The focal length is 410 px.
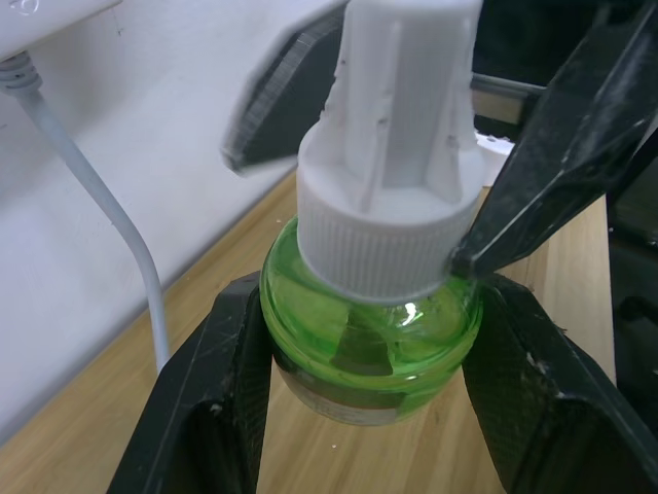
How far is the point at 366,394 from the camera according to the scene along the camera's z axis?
0.219 feet

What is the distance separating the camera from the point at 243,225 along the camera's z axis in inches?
13.06

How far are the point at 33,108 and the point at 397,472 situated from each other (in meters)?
0.230

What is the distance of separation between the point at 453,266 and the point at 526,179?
0.018 m

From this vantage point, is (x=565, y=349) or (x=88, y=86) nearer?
(x=565, y=349)

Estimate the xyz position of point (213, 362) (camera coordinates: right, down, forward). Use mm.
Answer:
(-17, 18, 62)

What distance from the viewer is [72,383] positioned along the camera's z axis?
0.744 ft

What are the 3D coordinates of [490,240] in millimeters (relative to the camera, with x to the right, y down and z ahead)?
(25, -1, 63)

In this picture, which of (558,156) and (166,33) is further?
(166,33)

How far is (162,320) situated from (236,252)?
0.091 metres

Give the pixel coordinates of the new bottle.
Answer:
[370, 341]

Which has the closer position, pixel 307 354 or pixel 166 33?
pixel 307 354

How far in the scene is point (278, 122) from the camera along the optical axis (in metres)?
0.077

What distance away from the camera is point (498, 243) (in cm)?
6.4

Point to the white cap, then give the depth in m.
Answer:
(396, 221), 0.053 m

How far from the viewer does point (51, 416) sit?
0.701 ft

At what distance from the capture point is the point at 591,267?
0.354 meters

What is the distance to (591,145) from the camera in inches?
2.38
